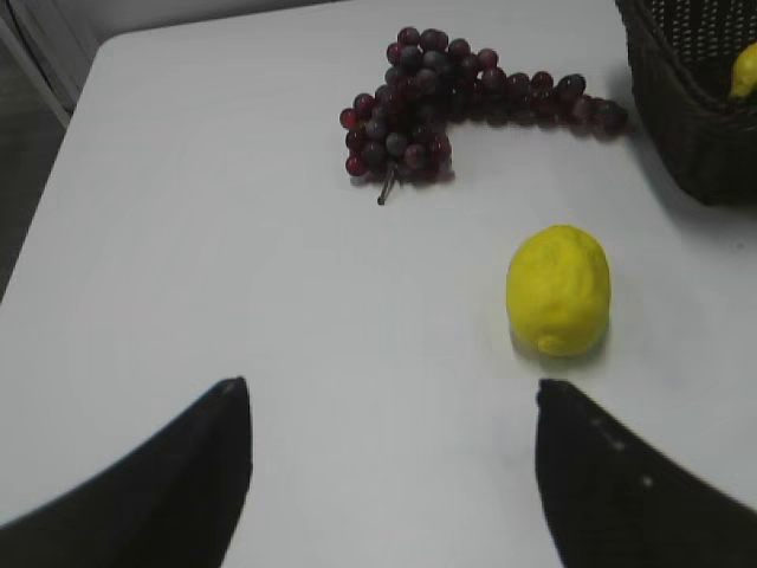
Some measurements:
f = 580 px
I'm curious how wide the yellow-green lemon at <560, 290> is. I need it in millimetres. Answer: 60 mm
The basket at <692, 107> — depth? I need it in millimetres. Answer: 355 mm
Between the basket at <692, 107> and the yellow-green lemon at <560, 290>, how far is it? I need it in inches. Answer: 6 in
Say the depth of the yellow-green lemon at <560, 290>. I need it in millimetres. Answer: 331 mm
